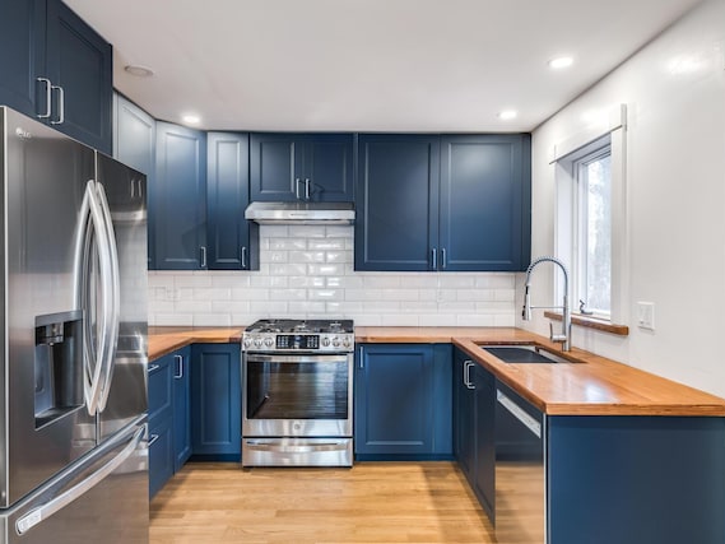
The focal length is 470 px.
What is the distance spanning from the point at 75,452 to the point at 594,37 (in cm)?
250

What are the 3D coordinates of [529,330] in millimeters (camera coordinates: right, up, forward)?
(1212, -426, 3421)

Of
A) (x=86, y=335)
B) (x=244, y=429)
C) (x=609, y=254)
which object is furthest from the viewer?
(x=244, y=429)

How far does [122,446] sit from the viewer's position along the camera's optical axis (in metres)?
1.77

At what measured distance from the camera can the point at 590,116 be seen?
2523mm

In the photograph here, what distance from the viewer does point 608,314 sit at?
2.56 m

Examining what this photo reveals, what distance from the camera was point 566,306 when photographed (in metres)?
2.55

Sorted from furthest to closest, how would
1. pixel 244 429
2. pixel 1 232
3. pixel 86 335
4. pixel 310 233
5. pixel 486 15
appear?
pixel 310 233 > pixel 244 429 > pixel 486 15 > pixel 86 335 > pixel 1 232

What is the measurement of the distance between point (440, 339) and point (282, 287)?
52.0 inches

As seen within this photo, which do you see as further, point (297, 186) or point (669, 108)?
point (297, 186)

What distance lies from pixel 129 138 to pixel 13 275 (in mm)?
1853

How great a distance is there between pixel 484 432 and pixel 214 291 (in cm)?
228

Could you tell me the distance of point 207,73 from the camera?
237cm

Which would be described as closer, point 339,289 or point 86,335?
point 86,335

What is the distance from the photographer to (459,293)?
147 inches

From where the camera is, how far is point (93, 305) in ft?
5.01

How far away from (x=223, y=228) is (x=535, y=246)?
7.35 ft

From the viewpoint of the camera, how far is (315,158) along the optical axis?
340 cm

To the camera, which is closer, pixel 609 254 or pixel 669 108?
pixel 669 108

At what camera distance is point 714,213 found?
65.2 inches

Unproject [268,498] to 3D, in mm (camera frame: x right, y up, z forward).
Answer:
(-550, -1321, 2719)

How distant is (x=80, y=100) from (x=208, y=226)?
5.09 feet

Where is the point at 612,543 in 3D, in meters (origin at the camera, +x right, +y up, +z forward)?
(0.82, -0.89, 1.56)
